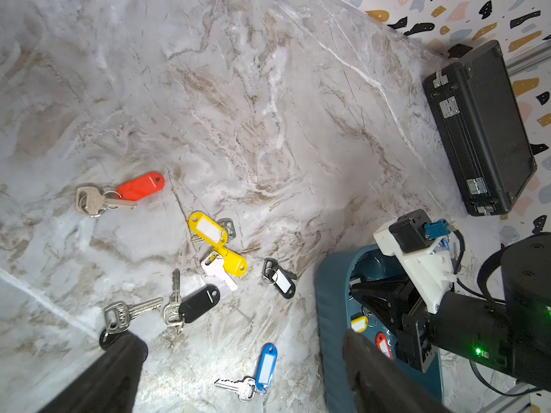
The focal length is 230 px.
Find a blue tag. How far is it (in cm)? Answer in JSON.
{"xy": [268, 357], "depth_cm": 27.8}
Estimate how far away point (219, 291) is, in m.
0.265
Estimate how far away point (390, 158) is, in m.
0.409
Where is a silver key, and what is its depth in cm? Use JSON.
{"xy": [123, 311], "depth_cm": 22.4}
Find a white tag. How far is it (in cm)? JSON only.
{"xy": [282, 281], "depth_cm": 29.6}
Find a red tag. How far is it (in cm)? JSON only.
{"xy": [146, 185], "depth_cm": 23.7}
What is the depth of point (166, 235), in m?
0.247
